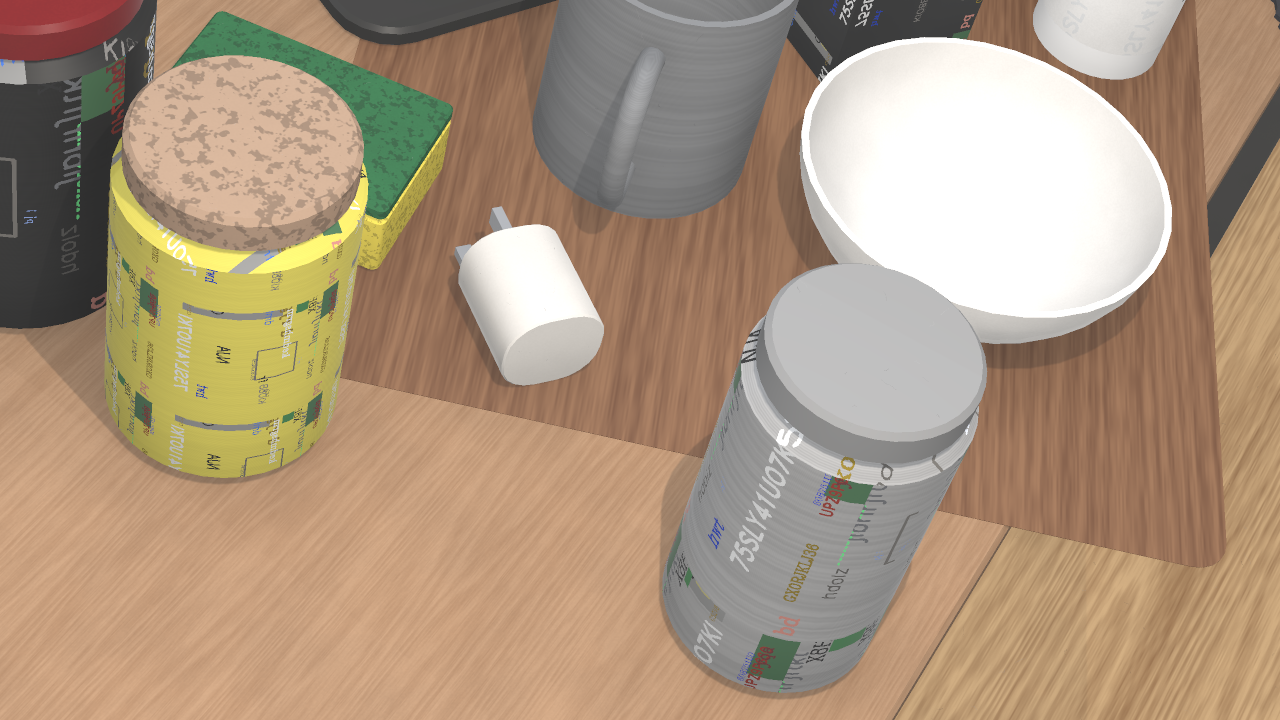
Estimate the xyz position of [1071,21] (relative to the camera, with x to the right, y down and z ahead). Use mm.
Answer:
(192, -151, 1020)

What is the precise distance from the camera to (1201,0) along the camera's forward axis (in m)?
1.085

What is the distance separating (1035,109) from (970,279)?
8.3 centimetres

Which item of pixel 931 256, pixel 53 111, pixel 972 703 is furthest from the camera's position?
pixel 972 703

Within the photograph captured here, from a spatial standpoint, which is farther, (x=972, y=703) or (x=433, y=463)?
(x=972, y=703)

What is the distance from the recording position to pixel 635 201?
91.4 centimetres

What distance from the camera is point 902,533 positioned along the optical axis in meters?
0.721

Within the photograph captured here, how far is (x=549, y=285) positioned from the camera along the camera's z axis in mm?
838

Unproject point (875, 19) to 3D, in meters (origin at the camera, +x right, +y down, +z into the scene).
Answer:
(0.100, -0.144, 0.968)

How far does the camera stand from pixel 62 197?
773 mm

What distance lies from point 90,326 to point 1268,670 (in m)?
1.289

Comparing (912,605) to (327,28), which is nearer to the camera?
(912,605)

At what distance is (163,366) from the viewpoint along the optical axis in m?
0.754

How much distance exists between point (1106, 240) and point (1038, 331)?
0.087 meters

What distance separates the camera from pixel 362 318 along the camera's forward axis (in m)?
0.860

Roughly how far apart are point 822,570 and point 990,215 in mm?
277

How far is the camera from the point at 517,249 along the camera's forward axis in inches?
33.32
